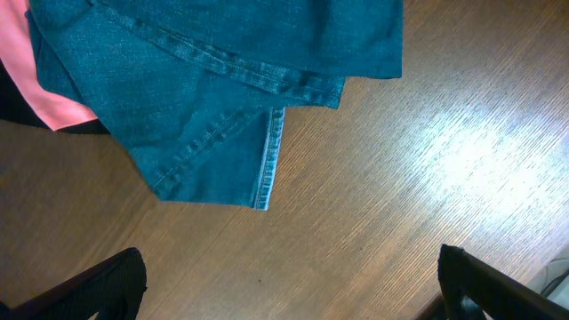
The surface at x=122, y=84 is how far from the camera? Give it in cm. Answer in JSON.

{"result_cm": 20.6}

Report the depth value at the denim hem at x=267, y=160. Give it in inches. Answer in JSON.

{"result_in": 11.2}

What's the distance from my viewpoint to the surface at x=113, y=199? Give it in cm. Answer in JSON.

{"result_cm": 30.0}

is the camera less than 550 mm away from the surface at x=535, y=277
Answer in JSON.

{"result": true}

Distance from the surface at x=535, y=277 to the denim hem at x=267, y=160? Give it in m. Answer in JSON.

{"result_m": 0.323}

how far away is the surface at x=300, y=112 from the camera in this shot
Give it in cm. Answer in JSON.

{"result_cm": 28.5}

